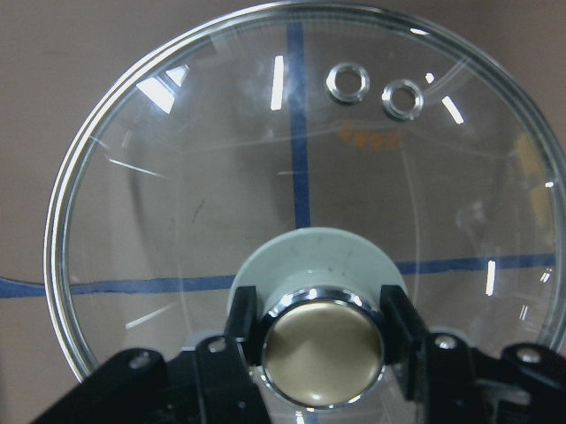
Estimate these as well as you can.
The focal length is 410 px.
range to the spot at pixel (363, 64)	25.0 centimetres
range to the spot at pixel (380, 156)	26.4 centimetres
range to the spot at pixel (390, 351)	14.0 centimetres
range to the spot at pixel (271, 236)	27.4 centimetres
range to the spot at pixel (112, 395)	9.1 centimetres
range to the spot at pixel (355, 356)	13.1 centimetres
